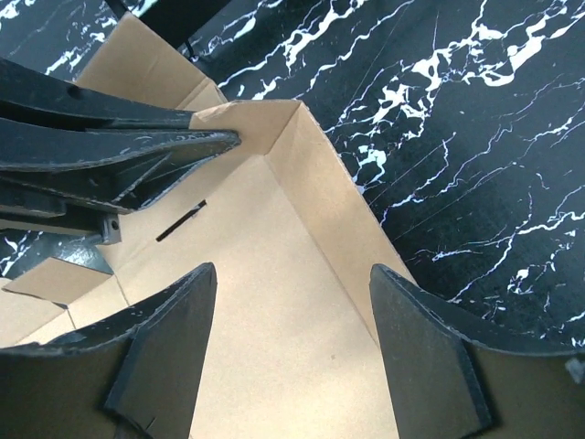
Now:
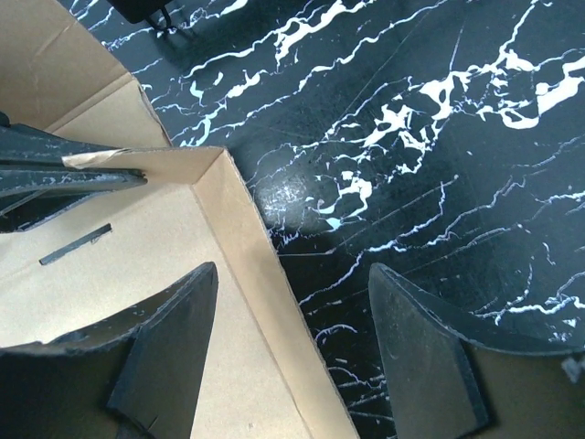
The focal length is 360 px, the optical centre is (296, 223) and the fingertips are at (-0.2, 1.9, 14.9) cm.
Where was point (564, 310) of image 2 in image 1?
[564, 224]
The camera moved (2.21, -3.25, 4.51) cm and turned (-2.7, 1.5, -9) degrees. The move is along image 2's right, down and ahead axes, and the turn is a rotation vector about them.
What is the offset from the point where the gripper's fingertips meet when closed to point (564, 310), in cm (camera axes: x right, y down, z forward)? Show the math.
Same point in image 1: (564, 224)
Lens distortion: small
Corrected for the turn = (564, 224) rotated by (2.7, -1.5, 9) degrees = (547, 248)
Shift in y = 248 - 310 = -62 px
Pixels from centre = 248 - 223 = 25 px
Depth = (focal length * move down - pixels from centre * move ahead) / shift = (360 * (-3.25) - 25 * 4.51) / (-62) = (-1170 - 112.75) / (-62) = -1282.75 / (-62) = 20.7 cm
Right of the camera: about 15.7 cm
Down from the camera: about 5.1 cm
Offset = (right, down, depth) - fingertips = (15.7, 5.1, 20.7) - (-0.2, 1.9, 14.9) = (15.9, 3.2, 5.8) cm
Would closing now pinch that exact spot? no
